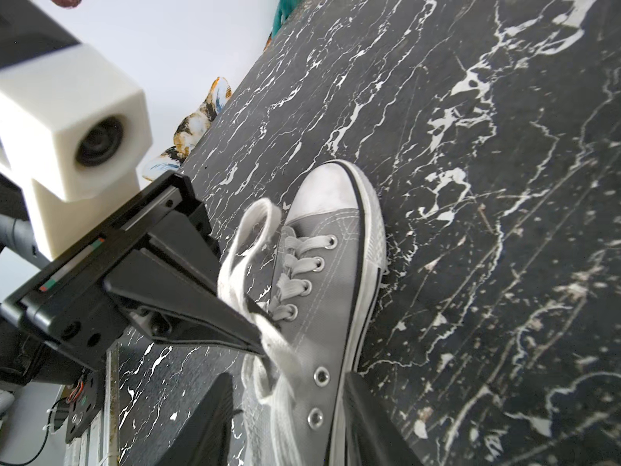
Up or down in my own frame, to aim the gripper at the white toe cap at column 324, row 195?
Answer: Up
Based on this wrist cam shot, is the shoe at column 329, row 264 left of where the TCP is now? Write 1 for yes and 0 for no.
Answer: 0
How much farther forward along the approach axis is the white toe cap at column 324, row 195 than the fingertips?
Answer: 12 cm
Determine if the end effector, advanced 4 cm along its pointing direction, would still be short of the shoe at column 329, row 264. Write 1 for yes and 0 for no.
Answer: 1
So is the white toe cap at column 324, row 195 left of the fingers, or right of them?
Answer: Right
